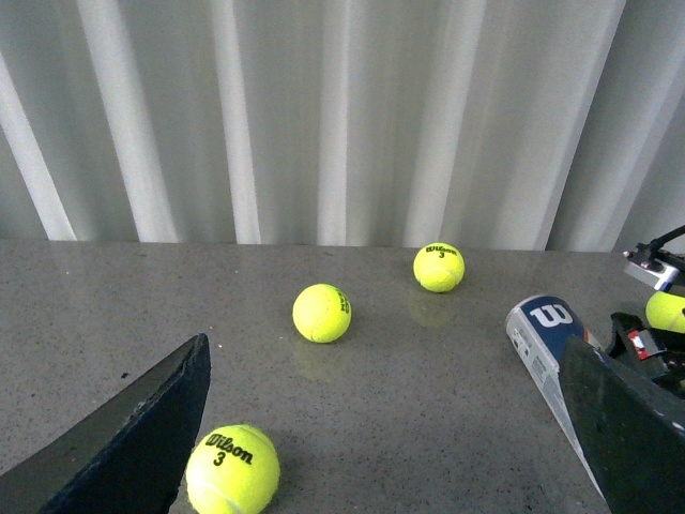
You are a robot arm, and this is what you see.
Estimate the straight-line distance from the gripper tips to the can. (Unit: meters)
approx 0.38 m
